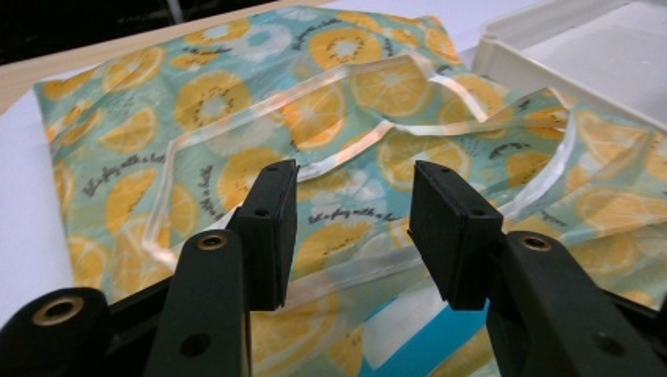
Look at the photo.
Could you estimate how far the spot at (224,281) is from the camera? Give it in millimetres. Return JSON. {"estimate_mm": 61}
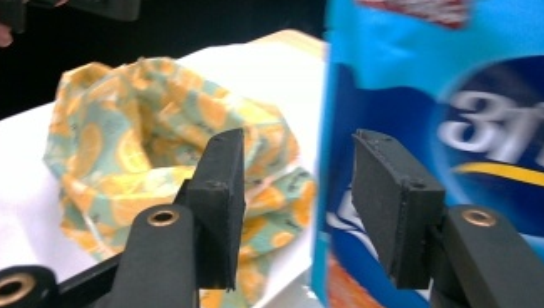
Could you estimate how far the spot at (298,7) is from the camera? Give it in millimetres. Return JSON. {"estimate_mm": 1561}
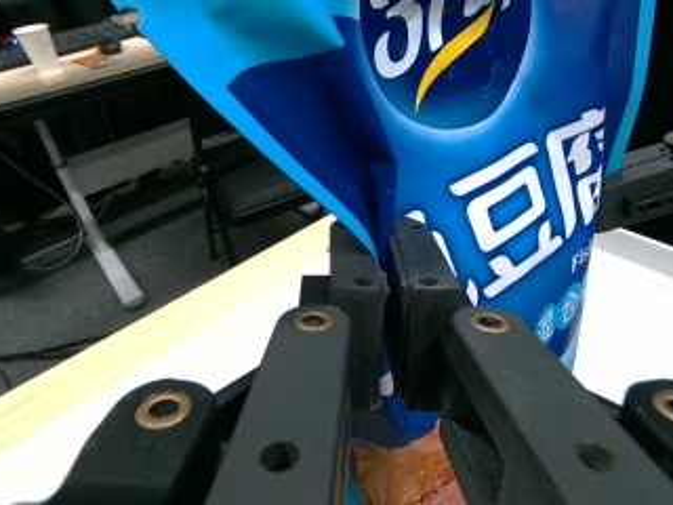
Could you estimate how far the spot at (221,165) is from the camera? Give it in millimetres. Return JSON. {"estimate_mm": 1318}
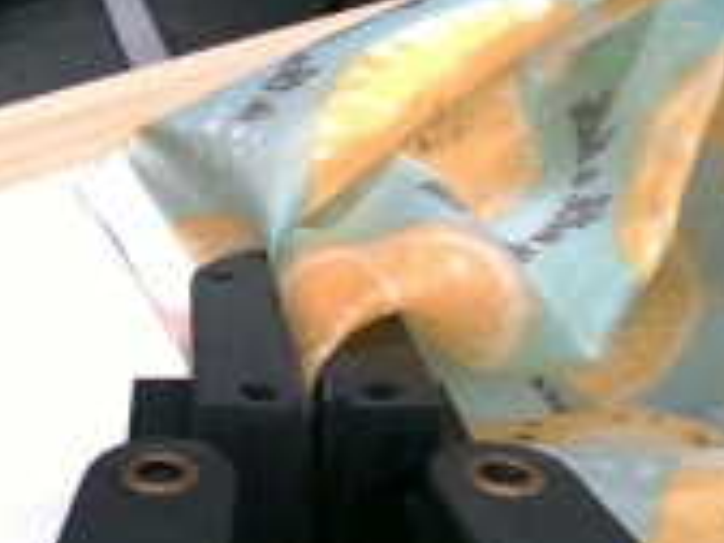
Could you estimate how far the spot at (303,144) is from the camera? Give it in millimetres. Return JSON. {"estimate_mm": 112}
